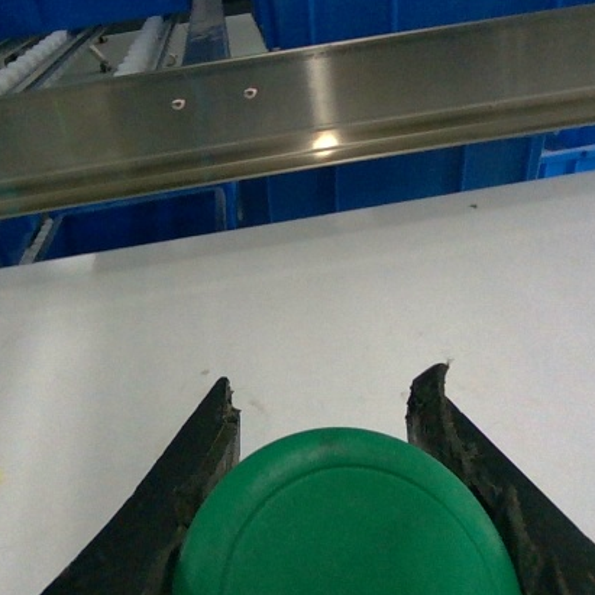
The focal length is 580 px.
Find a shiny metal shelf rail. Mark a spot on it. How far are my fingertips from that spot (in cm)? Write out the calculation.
Where the fingertips would meet: at (318, 394), depth ~ 10.1 cm
Shiny metal shelf rail: at (511, 76), depth ~ 45.4 cm
Ahead = object depth - fingertip depth = 45.4 - 10.1 = 35.3 cm
Right of the fingertips ~ 18.5 cm
Down from the fingertips ~ -17.1 cm
Distance = sqrt(ahead**2 + right**2 + down**2) = sqrt(35.3**2 + 18.5**2 + (-17.1)**2) = 43.4 cm
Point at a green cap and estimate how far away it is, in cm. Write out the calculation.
Location: (338, 514)
Opposite edges: (197, 514), (485, 514)
Size in the image = 485 - 197 = 288 px
Actual size ~ 3.4 cm
Distance from the camera = focal length * actual size / size in the image = 580 * 3.4 / 288 = 6.8 cm
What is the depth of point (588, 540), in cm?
6.4
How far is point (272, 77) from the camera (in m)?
0.434
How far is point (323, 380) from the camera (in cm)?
41.4
